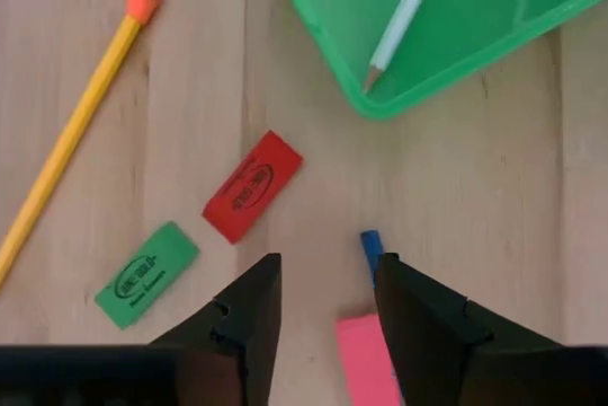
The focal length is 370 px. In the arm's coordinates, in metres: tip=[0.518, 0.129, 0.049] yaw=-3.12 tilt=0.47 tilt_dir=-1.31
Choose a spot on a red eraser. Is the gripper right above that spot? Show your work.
Red eraser: pixel (252, 185)
Where the gripper would land: (336, 259)
Error right in the image ≈ -0.035 m
Error up in the image ≈ 0.033 m
Image right, in the arm's axes = (cos(yaw), sin(yaw)) = (cos(-3.12), sin(-3.12)) = (-1.000, -0.022)
Image up, in the arm's axes = (-sin(yaw), cos(yaw)) = (0.022, -1.000)
Move = error right * image right + error up * image up = -0.035 * (-1.000, -0.022) + 0.033 * (0.022, -1.000) = (0.036, -0.032) m
Target = tip + move = (0.518, 0.129) + (0.036, -0.032) = (0.554, 0.097) m
Distance to move = sqrt(0.036^2 + (-0.032)^2) = 0.048 m
Lined up (within 0.02 m)? 0.048 >= 0.02, so no
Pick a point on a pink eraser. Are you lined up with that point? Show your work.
Pink eraser: pixel (368, 363)
Where the gripper would land: (336, 259)
Error right in the image ≈ 0.013 m
Error up in the image ≈ -0.043 m
Image right, in the arm's axes = (cos(yaw), sin(yaw)) = (cos(-3.12), sin(-3.12)) = (-1.000, -0.022)
Image up, in the arm's axes = (-sin(yaw), cos(yaw)) = (0.022, -1.000)
Move = error right * image right + error up * image up = 0.013 * (-1.000, -0.022) + (-0.043) * (0.022, -1.000) = (-0.014, 0.043) m
Target = tip + move = (0.518, 0.129) + (-0.014, 0.043) = (0.504, 0.172) m
Distance to move = sqrt((-0.014)^2 + 0.043^2) = 0.045 m
Lined up (within 0.02 m)? 0.045 >= 0.02, so no
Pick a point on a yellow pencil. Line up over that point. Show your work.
Yellow pencil: pixel (59, 152)
Where the gripper would land: (336, 259)
Error right in the image ≈ -0.129 m
Error up in the image ≈ 0.050 m
Image right, in the arm's axes = (cos(yaw), sin(yaw)) = (cos(-3.12), sin(-3.12)) = (-1.000, -0.022)
Image up, in the arm's axes = (-sin(yaw), cos(yaw)) = (0.022, -1.000)
Move = error right * image right + error up * image up = -0.129 * (-1.000, -0.022) + 0.050 * (0.022, -1.000) = (0.130, -0.047) m
Target = tip + move = (0.518, 0.129) + (0.130, -0.047) = (0.648, 0.082) m
Distance to move = sqrt(0.130^2 + (-0.047)^2) = 0.138 m
Lined up to begin with (within 0.02 m)? 0.138 >= 0.02, so no
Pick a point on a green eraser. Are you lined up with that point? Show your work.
Green eraser: pixel (148, 274)
Where the gripper would land: (336, 259)
Error right in the image ≈ -0.083 m
Error up in the image ≈ -0.006 m
Image right, in the arm's axes = (cos(yaw), sin(yaw)) = (cos(-3.12), sin(-3.12)) = (-1.000, -0.022)
Image up, in the arm's axes = (-sin(yaw), cos(yaw)) = (0.022, -1.000)
Move = error right * image right + error up * image up = -0.083 * (-1.000, -0.022) + (-0.006) * (0.022, -1.000) = (0.083, 0.008) m
Target = tip + move = (0.518, 0.129) + (0.083, 0.008) = (0.601, 0.137) m
Distance to move = sqrt(0.083^2 + 0.008^2) = 0.083 m
Lined up (within 0.02 m)? 0.083 >= 0.02, so no
